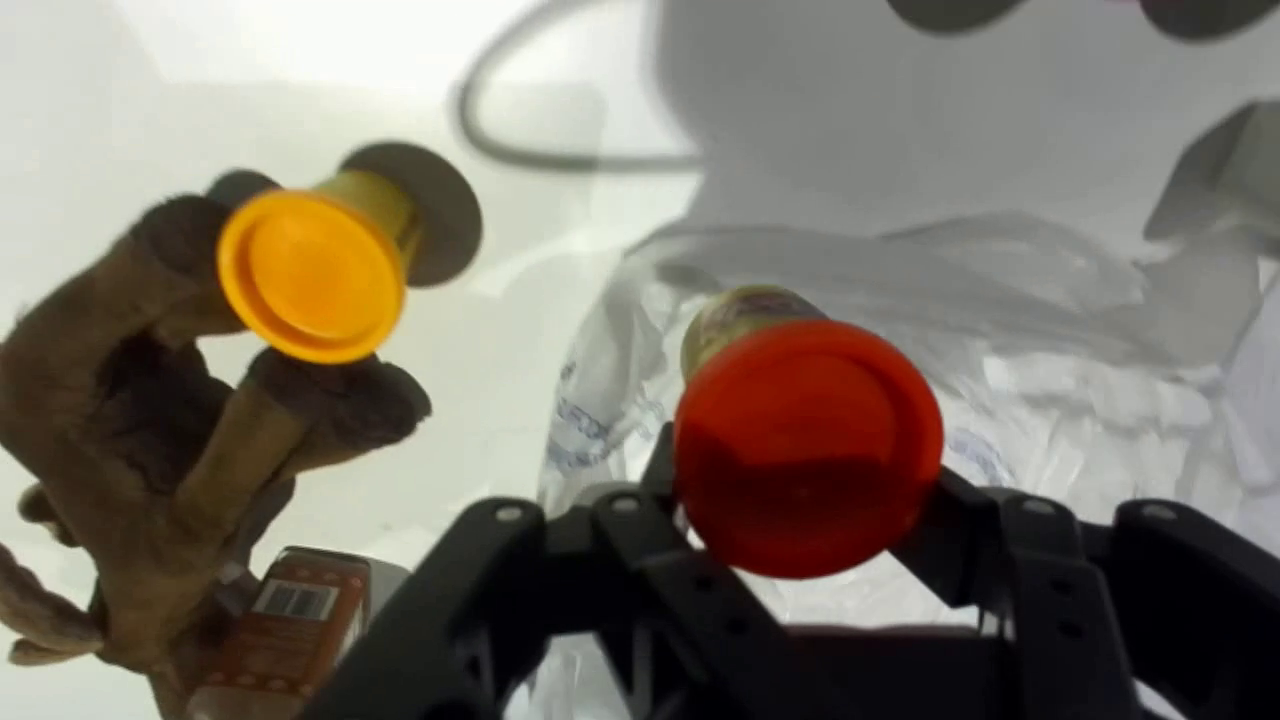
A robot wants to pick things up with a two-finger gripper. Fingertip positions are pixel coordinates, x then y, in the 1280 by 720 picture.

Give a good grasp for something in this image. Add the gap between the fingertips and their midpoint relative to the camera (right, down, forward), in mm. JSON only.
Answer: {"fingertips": [[245, 158], [437, 319]], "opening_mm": 73, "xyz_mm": [-95, -38, 233]}

